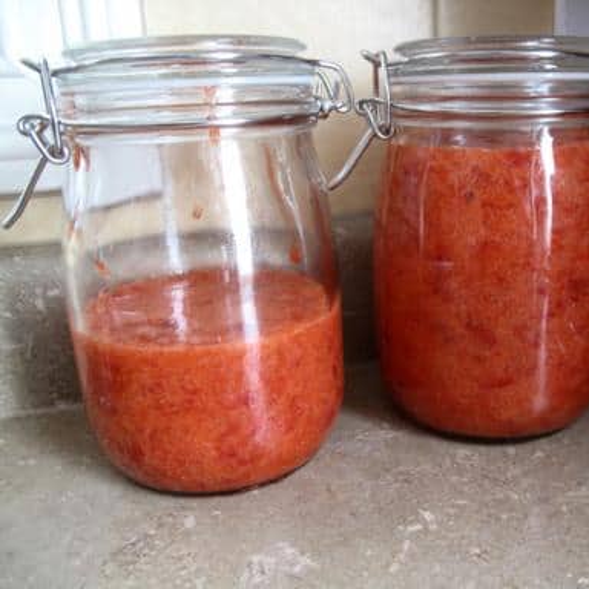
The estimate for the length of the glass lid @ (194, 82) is 11.2 centimeters.
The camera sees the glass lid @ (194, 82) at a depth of 42.2 centimeters.
